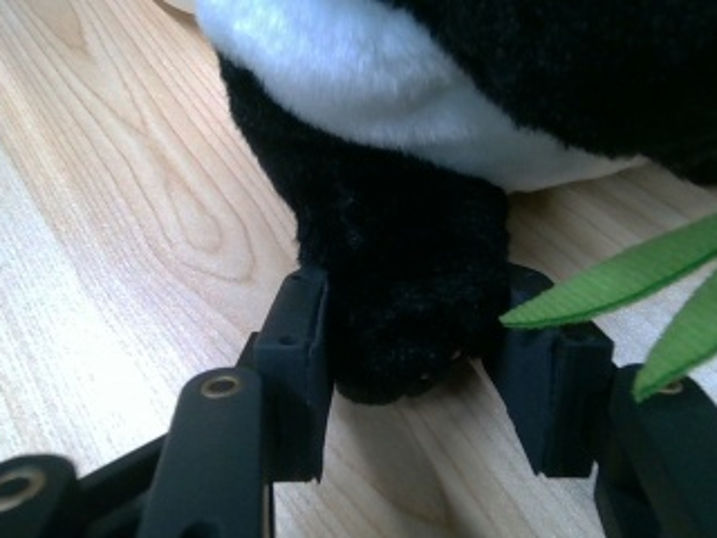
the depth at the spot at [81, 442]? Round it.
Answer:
0.12 metres
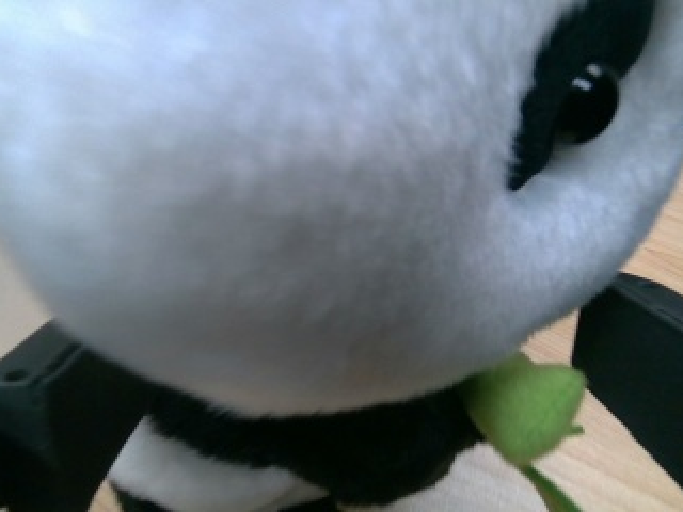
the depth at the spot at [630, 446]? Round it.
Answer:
0.20 metres
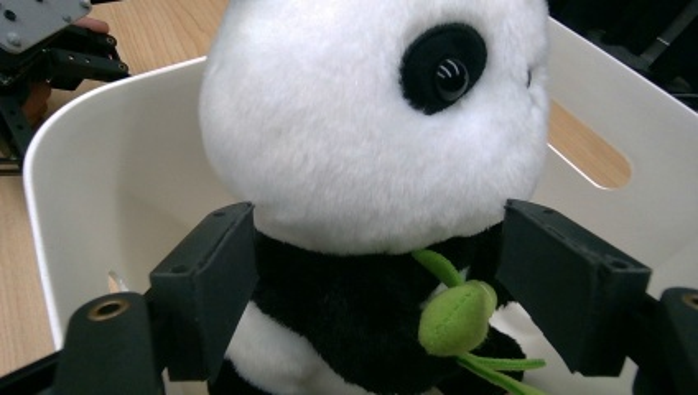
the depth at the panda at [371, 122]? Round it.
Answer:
0.09 metres
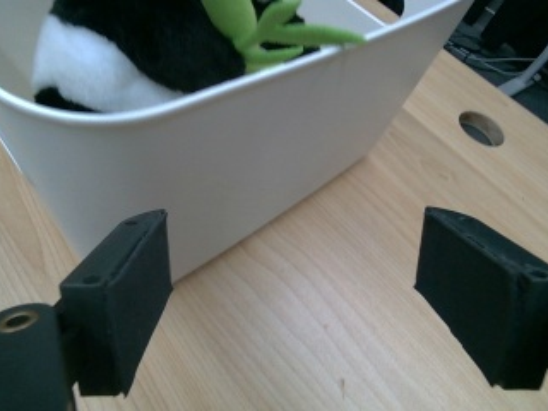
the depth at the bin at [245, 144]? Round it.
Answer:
0.14 metres
